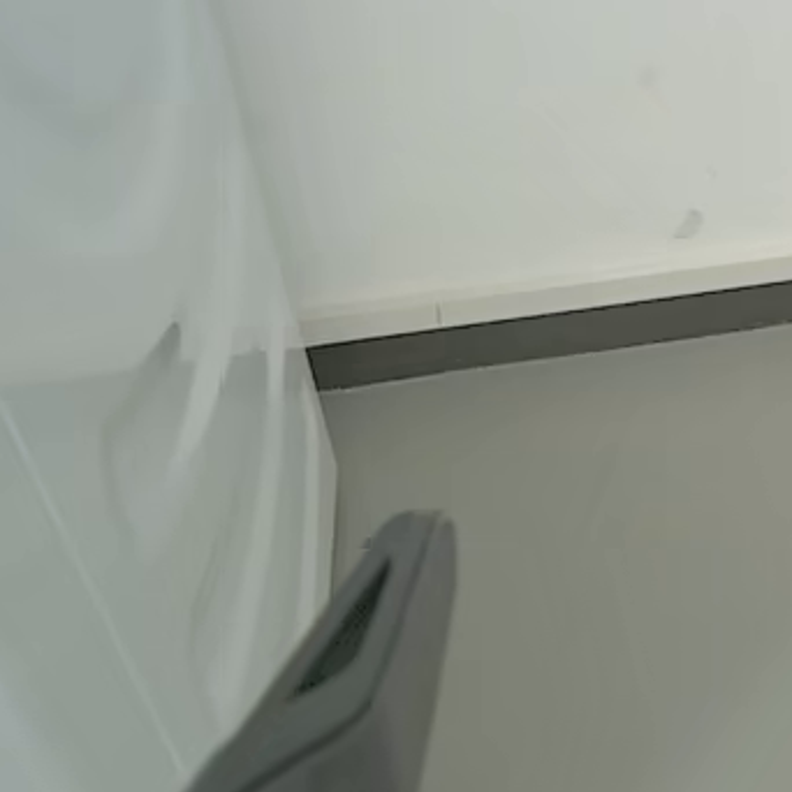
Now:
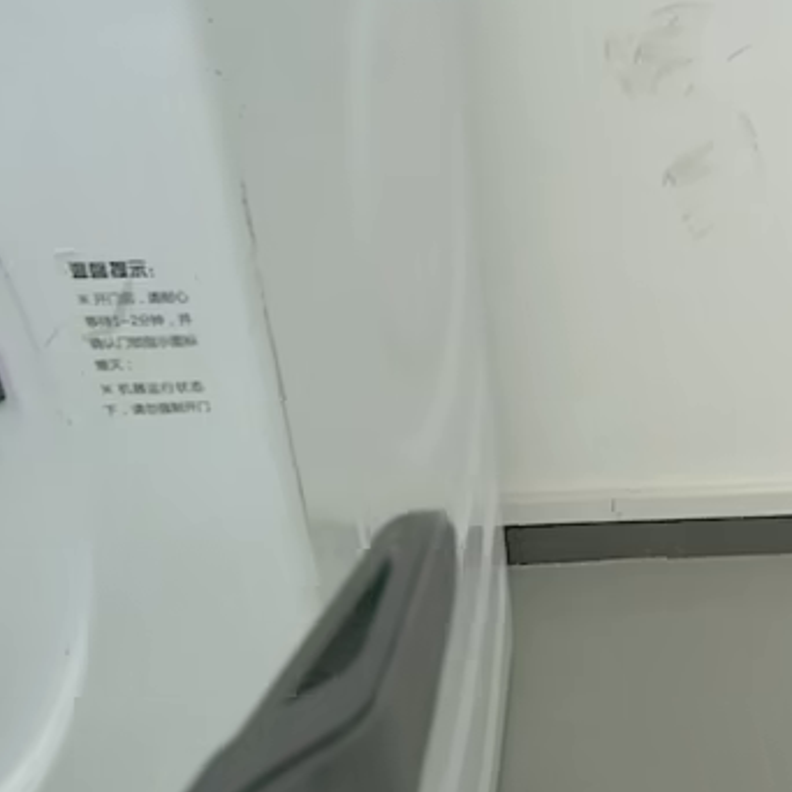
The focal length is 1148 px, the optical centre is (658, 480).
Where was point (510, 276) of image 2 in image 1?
[268, 42]
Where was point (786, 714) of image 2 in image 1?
[645, 519]
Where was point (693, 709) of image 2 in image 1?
[543, 526]
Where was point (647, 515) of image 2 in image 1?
[474, 317]
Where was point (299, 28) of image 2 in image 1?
out of view
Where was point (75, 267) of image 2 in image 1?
out of view
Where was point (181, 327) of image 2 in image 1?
out of view
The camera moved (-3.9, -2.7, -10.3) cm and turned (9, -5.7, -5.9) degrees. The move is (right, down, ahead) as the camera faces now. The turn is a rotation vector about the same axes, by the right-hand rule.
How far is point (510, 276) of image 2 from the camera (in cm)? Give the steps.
In image 1: (268, 42)
Lens distortion: small
Corrected for the turn = (268, 42) rotated by (-9, 5.7, 5.9) degrees = (441, 218)
Parallax in x = 441 - 510 = -69 px
Pixels from centre = 441 - 658 = -217 px
Depth = (focal length · move right - pixels from centre · move ahead) / parallax = (1148 · (-3.9) - (-217) · (-10.3)) / (-69) = (-4477.2 - 2235.1) / (-69) = -6712.3 / (-69) = 97.3 cm
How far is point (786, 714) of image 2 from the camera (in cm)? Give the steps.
In image 1: (645, 519)
Lens distortion: small
Corrected for the turn = (645, 519) rotated by (-9, 5.7, 5.9) degrees = (747, 707)
Parallax in x = 747 - 786 = -39 px
Pixels from centre = 747 - 658 = 89 px
Depth = (focal length · move right - pixels from centre · move ahead) / parallax = (1148 · (-3.9) - 89 · (-10.3)) / (-39) = (-4477.2 - (-916.7)) / (-39) = -3560.5 / (-39) = 91.3 cm
